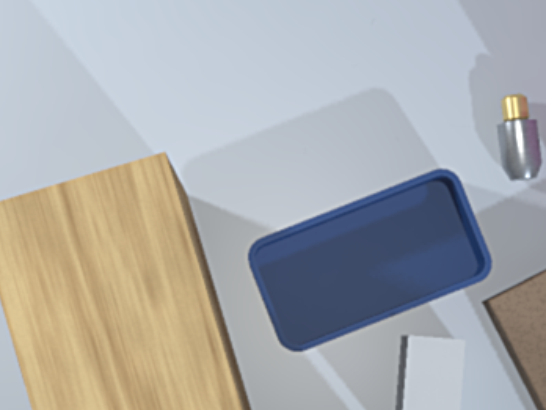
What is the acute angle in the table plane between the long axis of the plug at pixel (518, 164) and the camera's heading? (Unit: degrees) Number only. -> 11
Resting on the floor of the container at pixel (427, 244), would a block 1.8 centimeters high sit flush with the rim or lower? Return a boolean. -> True
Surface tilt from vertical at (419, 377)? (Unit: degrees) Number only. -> 90
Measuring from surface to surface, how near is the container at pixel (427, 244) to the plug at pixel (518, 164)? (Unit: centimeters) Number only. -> 2.5
